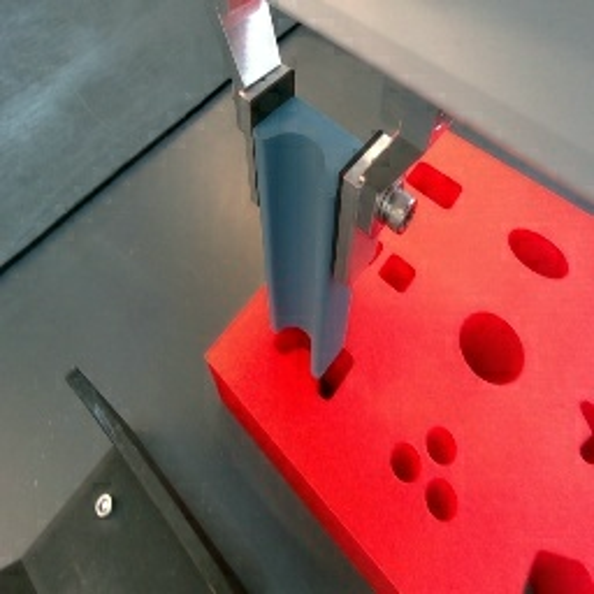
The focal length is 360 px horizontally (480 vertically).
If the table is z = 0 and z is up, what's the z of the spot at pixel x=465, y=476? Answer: ~1.9 in
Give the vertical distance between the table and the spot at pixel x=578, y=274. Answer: ~2.0 in
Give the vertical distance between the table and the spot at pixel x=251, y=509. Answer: ~0.0 in
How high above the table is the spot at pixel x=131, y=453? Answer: ~2.2 in
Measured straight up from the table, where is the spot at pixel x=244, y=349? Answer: ~1.9 in
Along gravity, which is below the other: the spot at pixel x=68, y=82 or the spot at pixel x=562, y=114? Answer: the spot at pixel x=68, y=82
